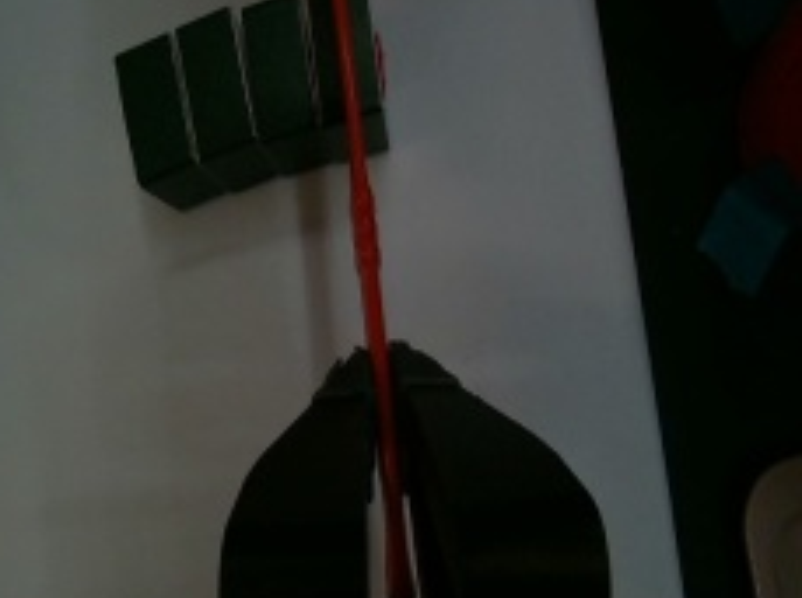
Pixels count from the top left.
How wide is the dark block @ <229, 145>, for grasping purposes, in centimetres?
2.0cm
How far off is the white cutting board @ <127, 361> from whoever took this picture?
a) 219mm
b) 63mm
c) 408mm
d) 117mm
a
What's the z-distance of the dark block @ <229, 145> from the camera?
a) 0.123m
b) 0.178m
b
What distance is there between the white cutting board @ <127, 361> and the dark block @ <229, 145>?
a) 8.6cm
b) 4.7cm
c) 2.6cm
a
